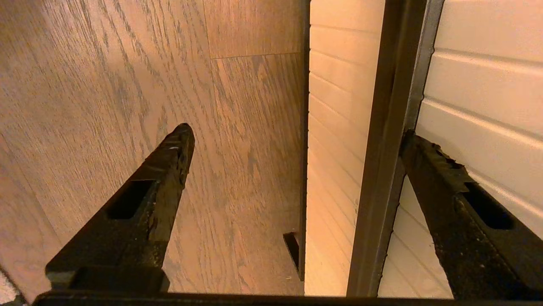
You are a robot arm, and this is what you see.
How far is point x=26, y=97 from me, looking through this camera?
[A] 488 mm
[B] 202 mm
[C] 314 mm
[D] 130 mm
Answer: [C] 314 mm
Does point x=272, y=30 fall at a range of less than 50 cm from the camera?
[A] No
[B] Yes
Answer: [B] Yes
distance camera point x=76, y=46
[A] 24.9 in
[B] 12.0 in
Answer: [B] 12.0 in
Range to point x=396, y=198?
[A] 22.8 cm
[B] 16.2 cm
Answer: [B] 16.2 cm
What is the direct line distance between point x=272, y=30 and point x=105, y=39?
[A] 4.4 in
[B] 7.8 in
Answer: [B] 7.8 in
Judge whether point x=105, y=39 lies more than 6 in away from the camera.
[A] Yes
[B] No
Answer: [A] Yes
